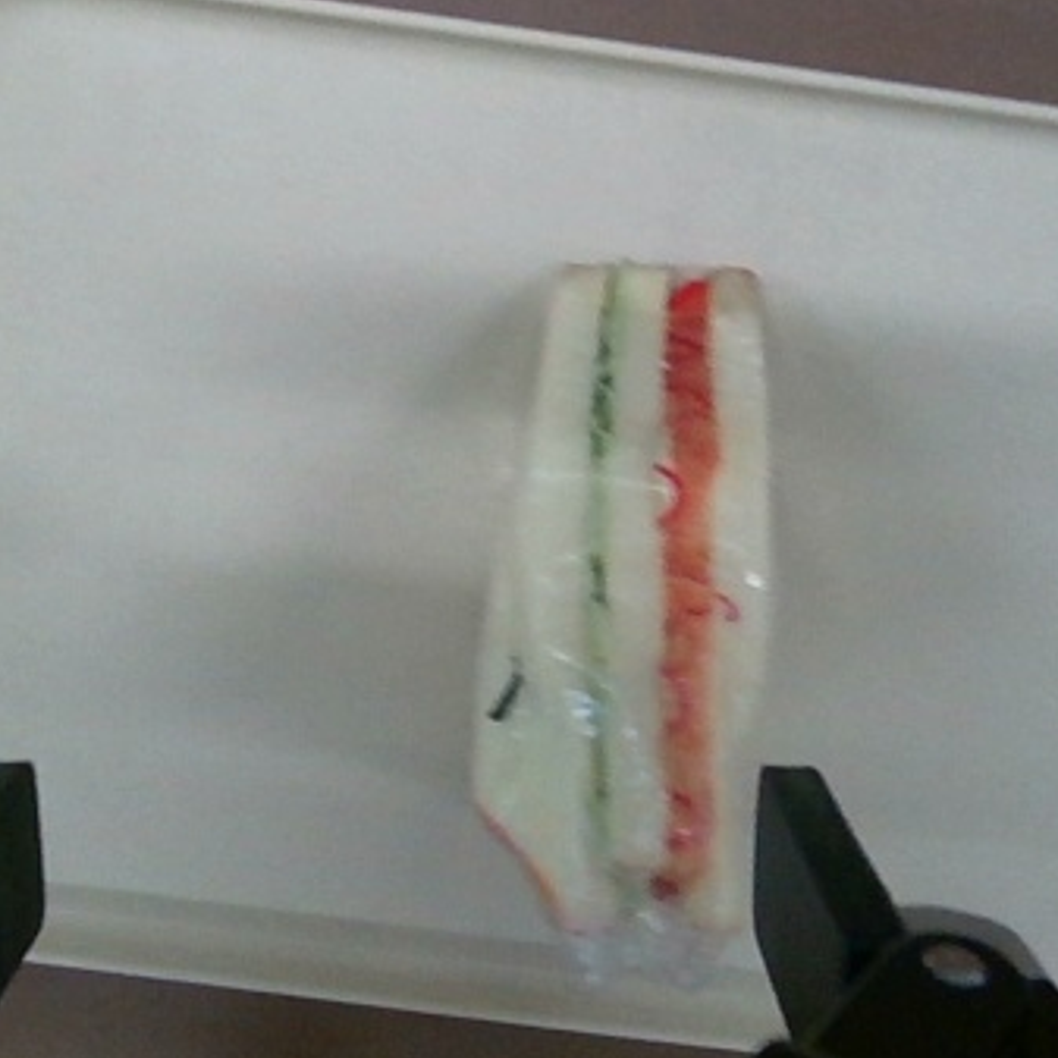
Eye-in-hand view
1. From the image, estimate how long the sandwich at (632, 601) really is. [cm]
13.9 cm
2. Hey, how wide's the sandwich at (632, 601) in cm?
5.6 cm
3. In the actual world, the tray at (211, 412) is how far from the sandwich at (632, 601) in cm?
12.6 cm
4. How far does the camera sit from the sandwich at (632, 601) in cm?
23.7 cm
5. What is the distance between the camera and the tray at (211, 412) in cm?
30.7 cm
